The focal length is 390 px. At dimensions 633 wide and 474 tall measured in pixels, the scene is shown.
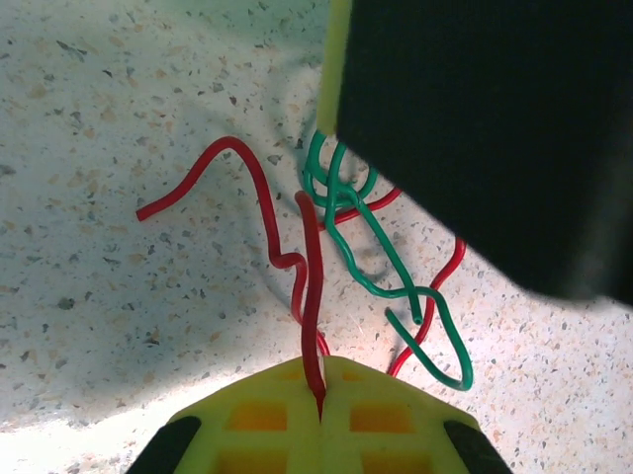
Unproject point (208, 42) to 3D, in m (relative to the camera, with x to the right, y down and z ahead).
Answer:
(-0.031, -0.056, 0.111)

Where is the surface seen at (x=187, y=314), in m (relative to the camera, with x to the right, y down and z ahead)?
(-0.038, 0.023, 0.114)

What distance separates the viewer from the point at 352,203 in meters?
0.132

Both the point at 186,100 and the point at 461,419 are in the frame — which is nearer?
the point at 461,419

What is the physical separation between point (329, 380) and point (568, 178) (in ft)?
0.197

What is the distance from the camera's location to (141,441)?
11.1 cm

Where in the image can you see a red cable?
[312,276]

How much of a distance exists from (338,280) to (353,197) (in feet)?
0.095

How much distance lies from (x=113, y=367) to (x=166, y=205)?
0.048 meters

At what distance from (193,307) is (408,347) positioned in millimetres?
81

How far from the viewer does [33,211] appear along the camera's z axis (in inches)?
3.83

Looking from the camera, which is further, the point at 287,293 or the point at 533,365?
the point at 533,365

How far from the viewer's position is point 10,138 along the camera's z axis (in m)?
0.094

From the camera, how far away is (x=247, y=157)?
0.377 feet

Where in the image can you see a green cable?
(381, 262)

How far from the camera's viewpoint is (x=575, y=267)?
34 millimetres

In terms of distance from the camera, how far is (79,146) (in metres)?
0.100

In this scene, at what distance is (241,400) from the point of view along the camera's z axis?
71mm

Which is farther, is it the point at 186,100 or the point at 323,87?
the point at 186,100
